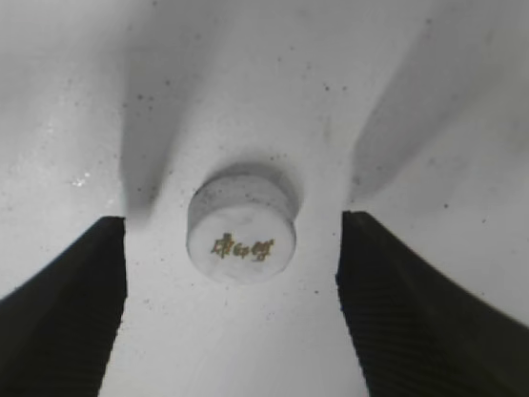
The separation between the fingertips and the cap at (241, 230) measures 0.8 cm.
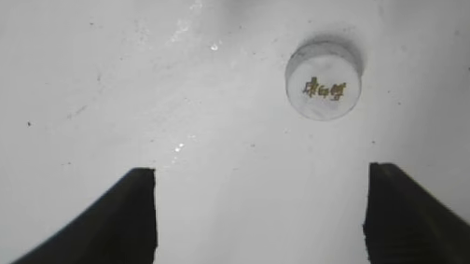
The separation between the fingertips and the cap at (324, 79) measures 6.3 cm.
